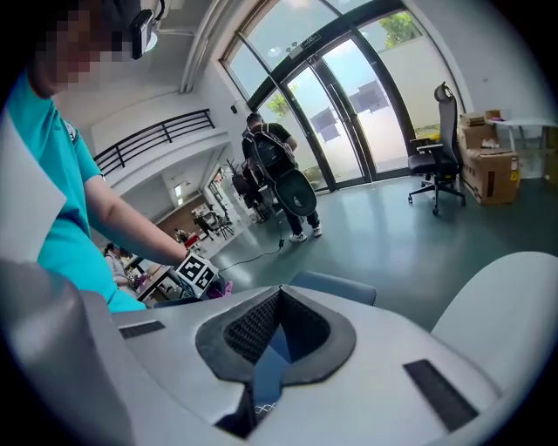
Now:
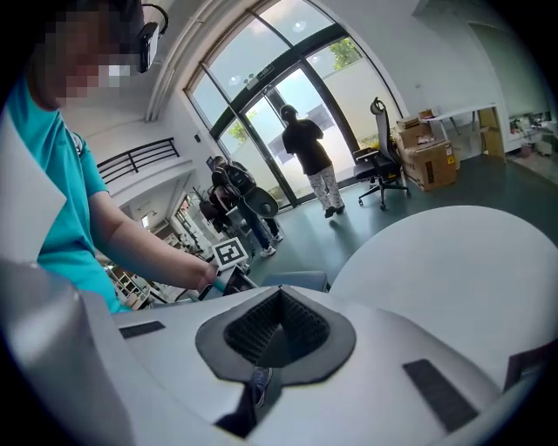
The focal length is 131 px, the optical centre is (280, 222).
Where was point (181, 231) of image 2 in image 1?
[213, 202]
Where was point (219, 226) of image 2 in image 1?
[250, 202]
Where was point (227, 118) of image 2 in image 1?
[266, 88]
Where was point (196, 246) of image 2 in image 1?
[226, 218]
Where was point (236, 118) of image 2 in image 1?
[277, 89]
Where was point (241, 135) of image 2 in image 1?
[279, 109]
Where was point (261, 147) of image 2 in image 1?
[302, 122]
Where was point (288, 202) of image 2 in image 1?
[325, 185]
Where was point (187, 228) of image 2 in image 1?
[219, 200]
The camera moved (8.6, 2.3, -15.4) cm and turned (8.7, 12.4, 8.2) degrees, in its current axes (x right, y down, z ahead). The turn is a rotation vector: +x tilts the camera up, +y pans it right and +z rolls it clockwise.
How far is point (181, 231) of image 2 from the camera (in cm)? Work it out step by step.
In image 1: (213, 202)
Lens distortion: too large to triangulate
Estimated depth ≈ 584.9 cm
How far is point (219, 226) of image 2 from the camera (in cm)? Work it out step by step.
In image 1: (250, 202)
Lens distortion: small
Corrected for the turn = (250, 202) rotated by (-8.7, -12.4, -8.2) degrees = (217, 228)
Parallax in x = 217 - 219 = -2 px, too small to triangulate
Estimated depth ≈ 313.9 cm
